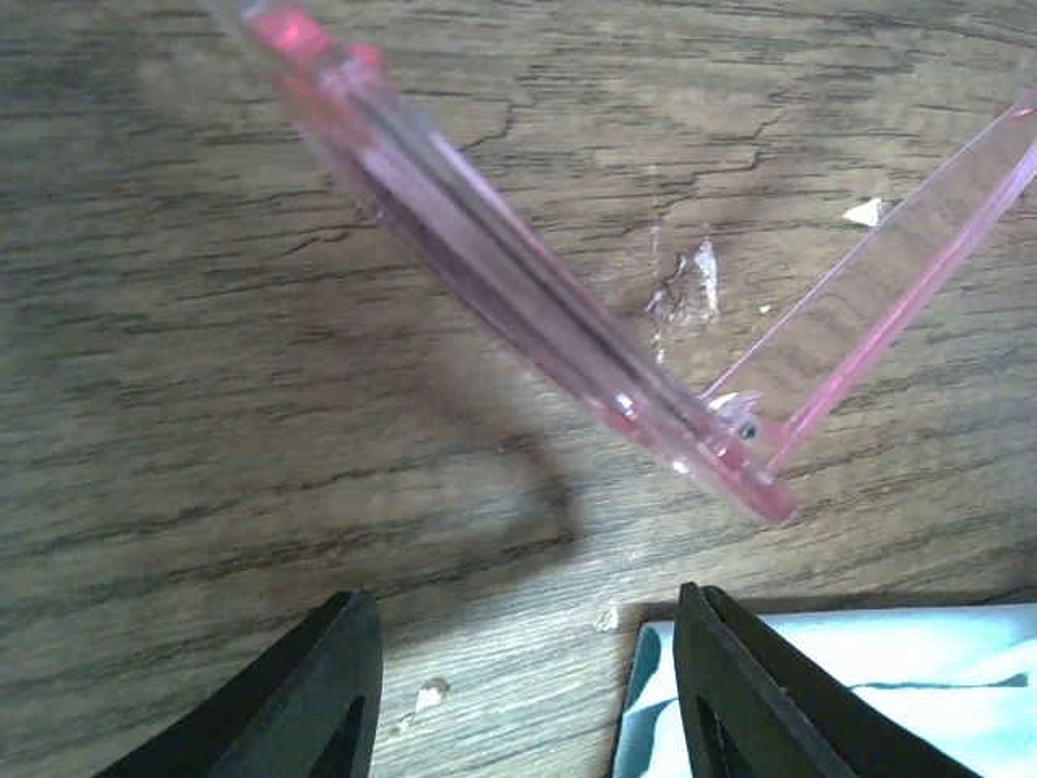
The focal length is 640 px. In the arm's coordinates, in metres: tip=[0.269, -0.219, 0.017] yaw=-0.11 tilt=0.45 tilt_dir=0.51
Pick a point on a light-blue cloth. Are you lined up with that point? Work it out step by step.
Light-blue cloth: at (948, 671)
Going straight down, the gripper lands at: (504, 592)
Error right in the picture ~ 0.112 m
Error up in the picture ~ -0.043 m
Picture right, in the arm's axes = (cos(yaw), sin(yaw)) = (cos(-0.11), sin(-0.11)) = (0.994, -0.110)
Picture up, in the arm's axes = (-sin(yaw), cos(yaw)) = (0.110, 0.994)
Move = error right * picture right + error up * picture up = 0.112 * (0.994, -0.110) + (-0.043) * (0.110, 0.994) = (0.107, -0.055) m
Target = tip + move = (0.269, -0.219) + (0.107, -0.055) = (0.376, -0.274) m
Distance to move = sqrt(0.107**2 + (-0.055)**2) = 0.120 m
Lined up (within 0.02 m)? 0.120 >= 0.02, so no
